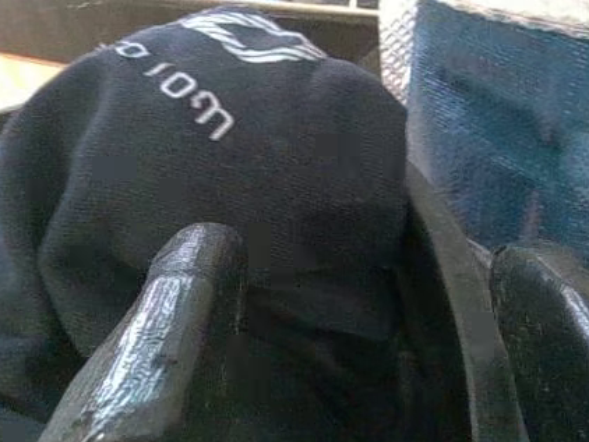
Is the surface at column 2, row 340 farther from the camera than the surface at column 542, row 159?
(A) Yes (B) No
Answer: B
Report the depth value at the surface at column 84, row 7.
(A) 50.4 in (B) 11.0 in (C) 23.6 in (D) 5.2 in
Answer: C
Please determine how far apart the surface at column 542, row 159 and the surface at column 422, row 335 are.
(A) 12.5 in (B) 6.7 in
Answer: B
